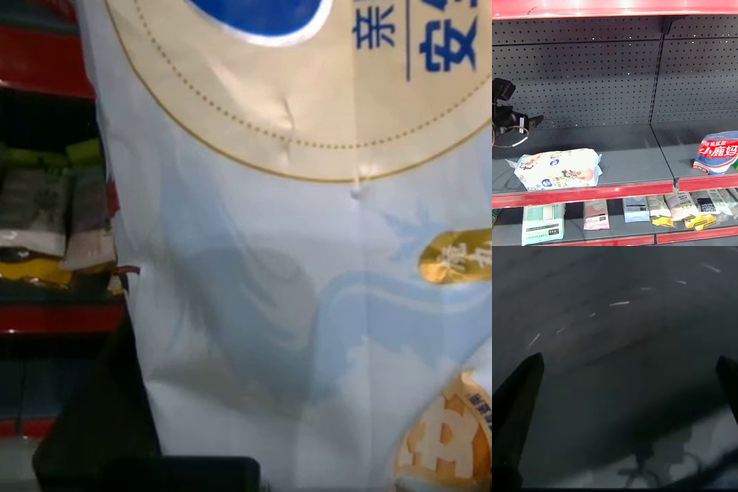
[request] How far does the spot at pixel (89,149) lie from the point of view of this shot? Give it in centimetres.
[reply] 78.9
[request] How far does the spot at pixel (32,252) lie from the point of view of this shot? Give it in centimetres.
[reply] 68.9
[request] How far does the spot at pixel (18,404) lie from the point of view of this shot? Give it in centimetres.
[reply] 97.1
[request] How far does the spot at pixel (72,152) lie from the point of view of this shot? Give it in centimetres.
[reply] 79.0
[request] How far does the spot at pixel (56,276) lie from the point of view of this shot? Give it in centimetres.
[reply] 69.2
